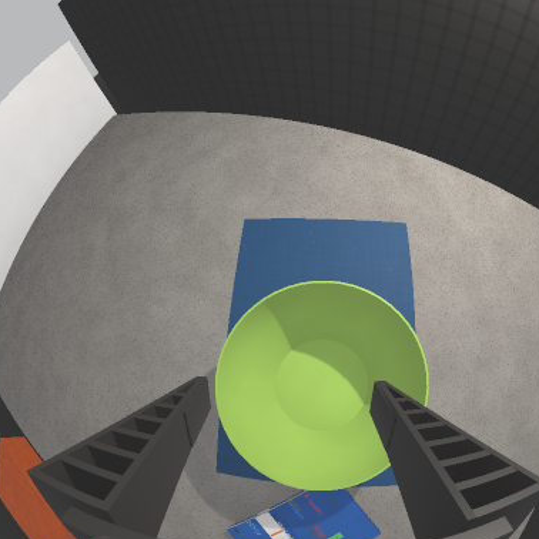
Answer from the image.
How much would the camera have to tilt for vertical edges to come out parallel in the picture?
approximately 64°
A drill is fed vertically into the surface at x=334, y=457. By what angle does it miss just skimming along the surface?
approximately 32°
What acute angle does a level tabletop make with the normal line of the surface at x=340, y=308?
approximately 29°
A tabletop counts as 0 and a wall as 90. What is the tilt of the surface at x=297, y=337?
approximately 50°
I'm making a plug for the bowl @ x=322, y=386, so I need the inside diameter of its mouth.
approximately 0.215m
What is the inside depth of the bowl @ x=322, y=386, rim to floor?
approximately 0.088m
